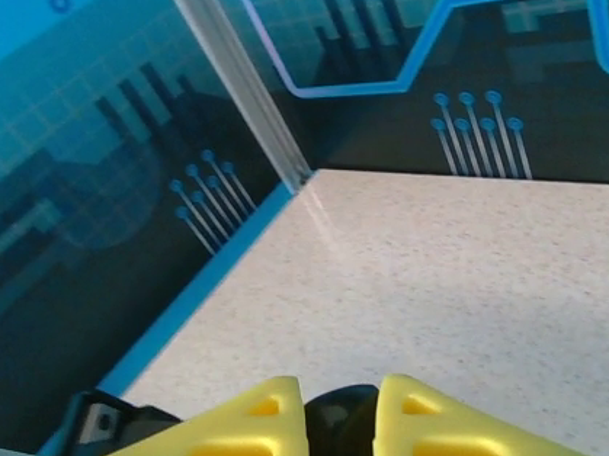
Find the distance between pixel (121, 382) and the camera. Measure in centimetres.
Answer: I'd estimate 80.7cm.
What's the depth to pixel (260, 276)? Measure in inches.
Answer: Estimated at 32.7in.
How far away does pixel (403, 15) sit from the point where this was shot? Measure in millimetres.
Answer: Pixel (403, 15) sits about 672mm away.
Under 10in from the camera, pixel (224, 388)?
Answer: no
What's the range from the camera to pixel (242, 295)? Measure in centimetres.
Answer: Roughly 81.9cm from the viewpoint.
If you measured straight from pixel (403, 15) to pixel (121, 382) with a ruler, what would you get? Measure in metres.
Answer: Approximately 0.615m.
